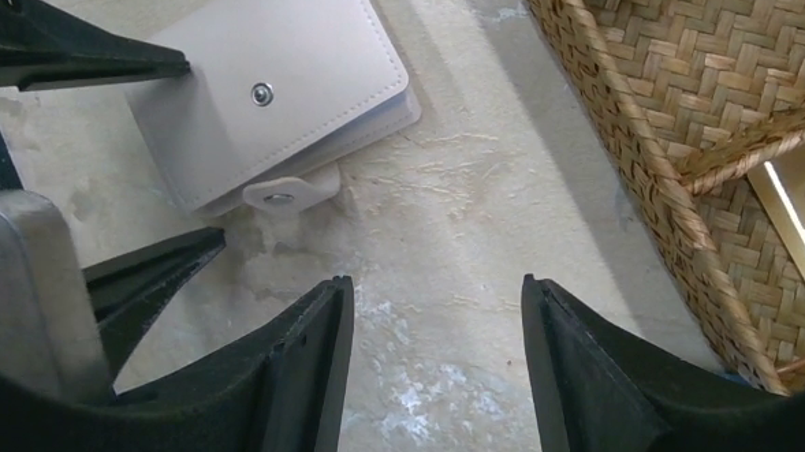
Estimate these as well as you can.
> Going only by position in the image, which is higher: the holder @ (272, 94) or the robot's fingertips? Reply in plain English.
In the image, the holder @ (272, 94) appears higher than the robot's fingertips.
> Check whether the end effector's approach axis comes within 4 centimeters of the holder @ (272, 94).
nope
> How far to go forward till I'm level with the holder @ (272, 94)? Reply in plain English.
The forward distance from the fingertips along the tool axis to the holder @ (272, 94) is 0.099 meters.
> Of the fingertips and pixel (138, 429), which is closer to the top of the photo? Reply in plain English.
The fingertips are nearer the top of the photo than pixel (138, 429).
